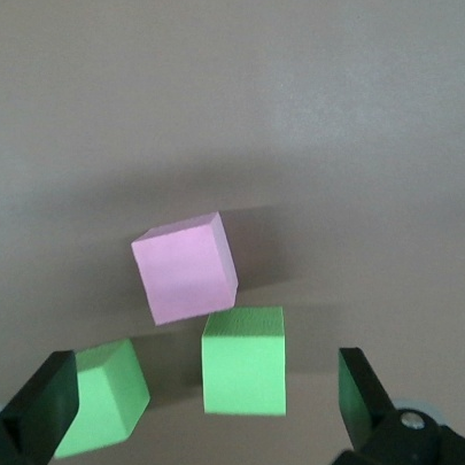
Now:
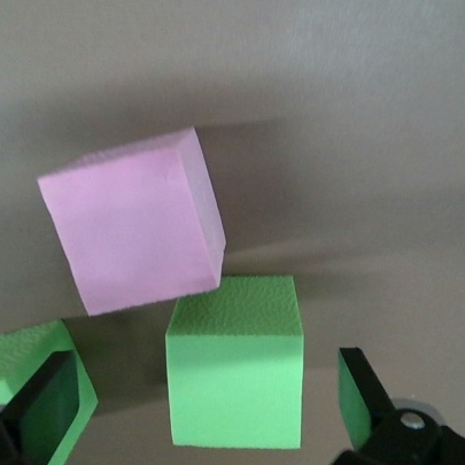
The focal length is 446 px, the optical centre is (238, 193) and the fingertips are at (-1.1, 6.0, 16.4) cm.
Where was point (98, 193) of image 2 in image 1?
[164, 251]
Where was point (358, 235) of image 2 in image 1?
[327, 280]
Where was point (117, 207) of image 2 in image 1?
[176, 259]
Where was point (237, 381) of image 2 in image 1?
[245, 368]
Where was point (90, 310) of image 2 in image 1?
[157, 321]
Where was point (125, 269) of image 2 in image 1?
[179, 296]
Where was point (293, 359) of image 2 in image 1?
[278, 352]
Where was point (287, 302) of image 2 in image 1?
[277, 320]
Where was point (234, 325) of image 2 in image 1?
[243, 332]
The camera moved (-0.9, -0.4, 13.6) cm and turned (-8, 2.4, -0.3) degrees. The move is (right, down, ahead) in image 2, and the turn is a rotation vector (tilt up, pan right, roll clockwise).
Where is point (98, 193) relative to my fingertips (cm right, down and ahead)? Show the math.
In image 1: (164, 251)
Lens distortion: small
With the camera's turn undone = (164, 251) rotated by (8, -2.4, 0.3) degrees = (145, 188)
Disparity in x = 145 - 98 = 47 px
Pixels from centre = 145 - 238 = -93 px
Depth = (focal length · move right - pixels from centre · move ahead) / disparity = (446 · (-0.9) - (-93) · 13.6) / 47 = (-401.4 - (-1264.8)) / 47 = 863.4 / 47 = 18.4 cm
Right of the camera = (x - centre x) · depth / focal length = (98 - 238) · 18.4 / 446 = -5.8 cm
Down from the camera = (y - centre y) · depth / focal length = (193 - 193) · 18.4 / 446 = 0.0 cm
From the fingertips = (right, down, depth) - fingertips = (-5.8, 0.0, 18.4) - (-1.1, 6.0, 16.4) = (-4.7, -6.0, 2.0) cm
Is that point where the fingertips would close? no
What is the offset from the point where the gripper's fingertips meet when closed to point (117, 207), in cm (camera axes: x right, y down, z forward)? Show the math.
In image 1: (176, 259)
Lens distortion: small
With the camera's turn undone = (176, 259) rotated by (8, -2.4, 0.3) degrees = (157, 196)
Disparity in x = 157 - 117 = 40 px
Pixels from centre = 157 - 238 = -81 px
Depth = (focal length · move right - pixels from centre · move ahead) / disparity = (446 · (-0.9) - (-81) · 13.6) / 40 = (-401.4 - (-1101.6)) / 40 = 700.2 / 40 = 17.5 cm
Right of the camera = (x - centre x) · depth / focal length = (117 - 238) · 17.5 / 446 = -4.7 cm
Down from the camera = (y - centre y) · depth / focal length = (207 - 193) · 17.5 / 446 = 0.5 cm
From the fingertips = (right, down, depth) - fingertips = (-4.7, 0.5, 17.5) - (-1.1, 6.0, 16.4) = (-3.6, -5.5, 1.1) cm
Is that point where the fingertips would close? no
